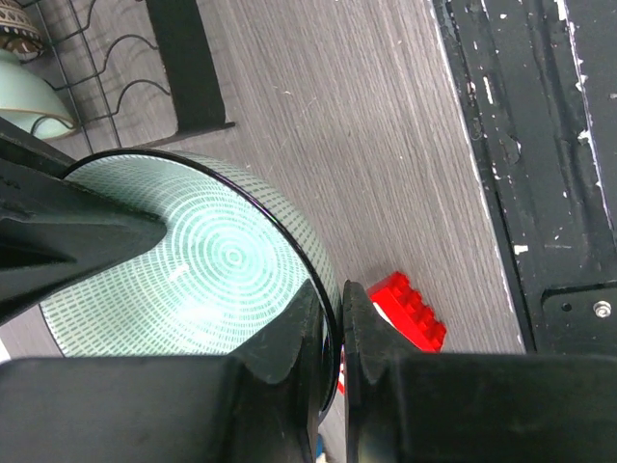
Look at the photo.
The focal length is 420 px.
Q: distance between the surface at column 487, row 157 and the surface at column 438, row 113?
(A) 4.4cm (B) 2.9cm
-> A
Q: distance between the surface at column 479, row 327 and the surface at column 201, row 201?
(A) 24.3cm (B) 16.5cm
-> A
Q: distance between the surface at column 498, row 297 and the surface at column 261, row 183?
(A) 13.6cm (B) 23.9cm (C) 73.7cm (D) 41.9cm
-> B
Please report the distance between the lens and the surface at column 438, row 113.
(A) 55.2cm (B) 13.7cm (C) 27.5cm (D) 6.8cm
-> C
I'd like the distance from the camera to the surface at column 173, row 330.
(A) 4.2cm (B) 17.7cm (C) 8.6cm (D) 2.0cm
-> B
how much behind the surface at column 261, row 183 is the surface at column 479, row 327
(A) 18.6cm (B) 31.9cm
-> A
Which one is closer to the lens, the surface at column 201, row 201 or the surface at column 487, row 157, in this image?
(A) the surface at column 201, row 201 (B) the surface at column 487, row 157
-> A
